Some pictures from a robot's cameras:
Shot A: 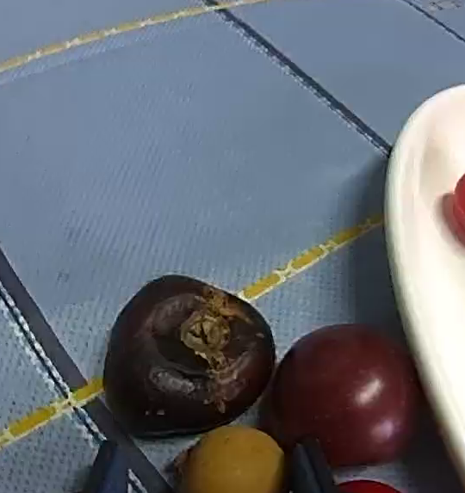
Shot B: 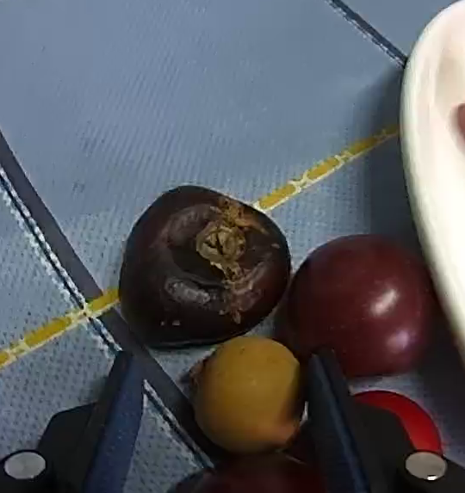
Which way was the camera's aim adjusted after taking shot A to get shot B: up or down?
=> Down.
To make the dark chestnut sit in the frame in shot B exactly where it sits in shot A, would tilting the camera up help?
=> Yes.
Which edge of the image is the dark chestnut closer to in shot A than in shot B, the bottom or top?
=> Bottom.
